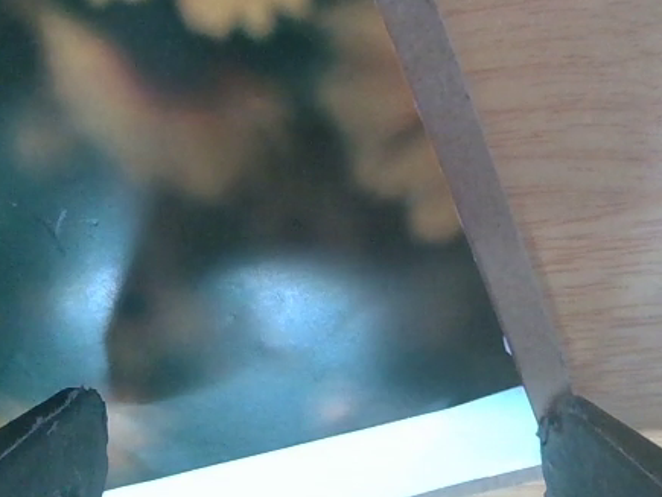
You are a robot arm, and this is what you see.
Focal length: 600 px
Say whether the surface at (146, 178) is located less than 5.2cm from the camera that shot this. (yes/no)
no
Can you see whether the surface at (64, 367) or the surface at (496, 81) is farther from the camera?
surface at (64, 367)
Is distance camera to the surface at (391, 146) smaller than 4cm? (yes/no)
no
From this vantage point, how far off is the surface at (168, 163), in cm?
8.3
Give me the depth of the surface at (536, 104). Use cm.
7.6
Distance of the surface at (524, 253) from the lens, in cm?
8.5
